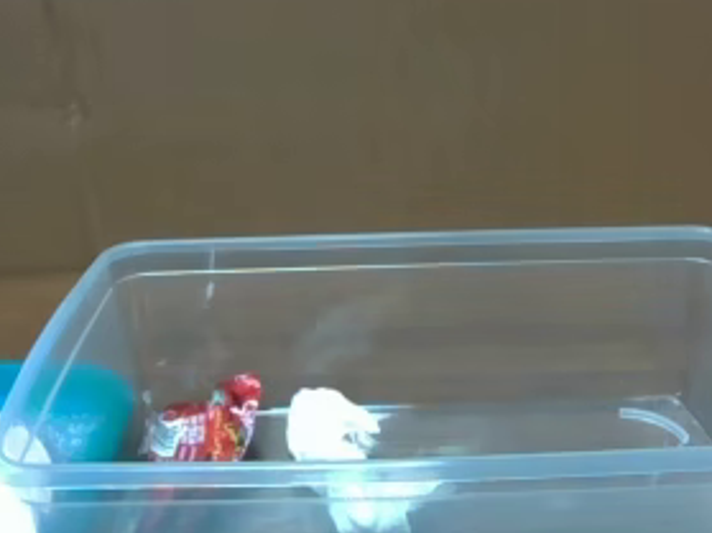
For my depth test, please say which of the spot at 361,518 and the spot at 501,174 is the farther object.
The spot at 501,174 is the farther one.
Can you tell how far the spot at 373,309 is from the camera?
42.8 centimetres, roughly.
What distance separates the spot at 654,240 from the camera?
Its depth is about 41.4 centimetres.
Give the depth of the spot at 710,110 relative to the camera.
I'd say 59.5 centimetres.
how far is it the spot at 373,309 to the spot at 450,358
~5.0 centimetres
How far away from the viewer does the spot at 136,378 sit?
I'd estimate 42.0 centimetres.
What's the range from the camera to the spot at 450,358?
Looks like 43.9 centimetres.
